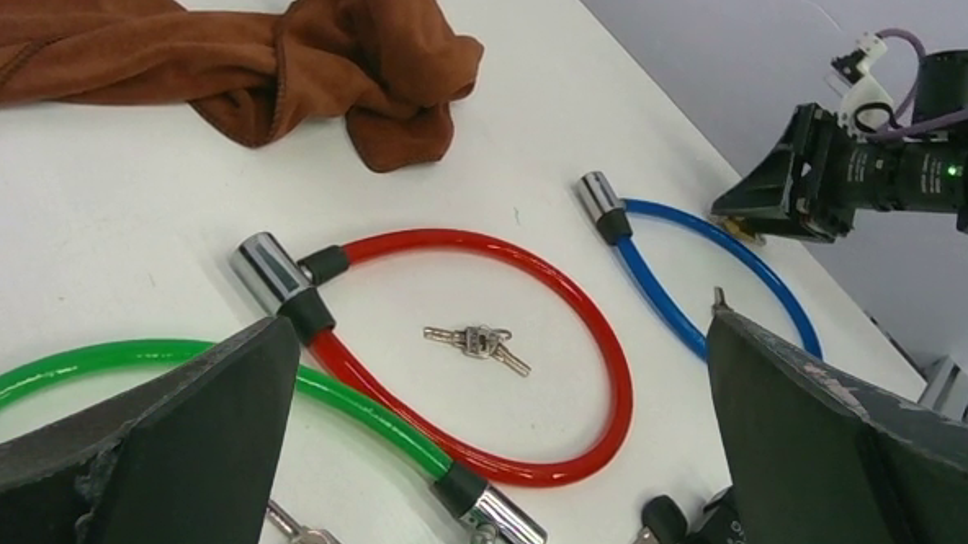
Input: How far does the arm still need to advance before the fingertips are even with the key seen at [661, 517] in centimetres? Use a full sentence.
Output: Along where the gripper points, the separation between its tips and the key seen at [661, 517] is 5.1 cm.
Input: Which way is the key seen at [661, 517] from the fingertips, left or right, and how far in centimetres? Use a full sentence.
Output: The lateral offset of the key seen at [661, 517] from the gripper fingertips is 8.7 cm right.
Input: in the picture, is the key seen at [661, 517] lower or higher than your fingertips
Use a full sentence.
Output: In the picture, the key seen at [661, 517] appears lower than the fingertips.
